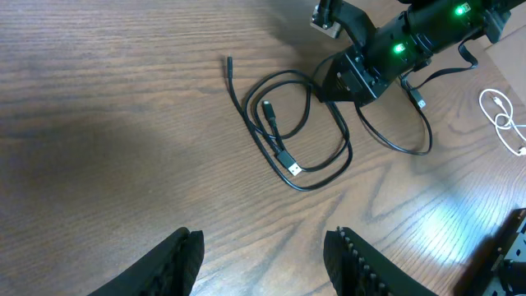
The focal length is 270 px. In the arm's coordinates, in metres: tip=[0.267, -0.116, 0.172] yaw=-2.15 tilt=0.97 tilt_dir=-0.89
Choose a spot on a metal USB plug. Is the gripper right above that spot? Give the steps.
Metal USB plug: pixel (293, 168)
Where the gripper would land: (182, 262)
Offset right in the image: about 0.116 m
Offset up in the image: about 0.111 m
Image right, in the arm's axes = (cos(yaw), sin(yaw)) = (cos(-2.15), sin(-2.15)) = (-0.547, -0.837)
Image up, in the arm's axes = (-sin(yaw), cos(yaw)) = (0.837, -0.547)
Move = offset right * image right + offset up * image up = 0.116 * (-0.547, -0.837) + 0.111 * (0.837, -0.547) = (0.029, -0.158) m
New position = tip + move = (0.267, -0.116) + (0.029, -0.158) = (0.296, -0.274) m
Length of the move = sqrt(0.029^2 + (-0.158)^2) = 0.161 m
Lined up (within 0.02 m)? 0.161 >= 0.02, so no
